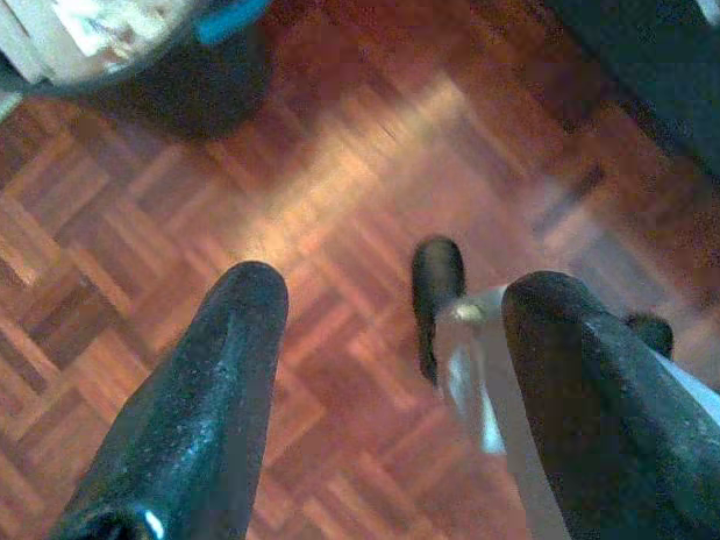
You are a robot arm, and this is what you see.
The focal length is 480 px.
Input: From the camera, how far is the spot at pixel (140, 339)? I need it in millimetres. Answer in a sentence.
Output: Relative to the camera, the spot at pixel (140, 339) sits at a depth of 643 mm.
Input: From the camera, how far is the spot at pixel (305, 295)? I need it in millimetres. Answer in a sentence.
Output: Relative to the camera, the spot at pixel (305, 295) sits at a depth of 634 mm.
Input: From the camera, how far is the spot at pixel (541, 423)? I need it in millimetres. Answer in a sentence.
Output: Relative to the camera, the spot at pixel (541, 423) sits at a depth of 87 mm.
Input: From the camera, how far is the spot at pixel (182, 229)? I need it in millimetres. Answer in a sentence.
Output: Relative to the camera, the spot at pixel (182, 229) sits at a depth of 636 mm.
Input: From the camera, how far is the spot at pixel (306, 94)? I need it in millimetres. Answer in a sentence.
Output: Relative to the camera, the spot at pixel (306, 94) sits at a depth of 624 mm.
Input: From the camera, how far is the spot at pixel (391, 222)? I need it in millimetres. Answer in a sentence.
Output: Relative to the camera, the spot at pixel (391, 222) sits at a depth of 626 mm.
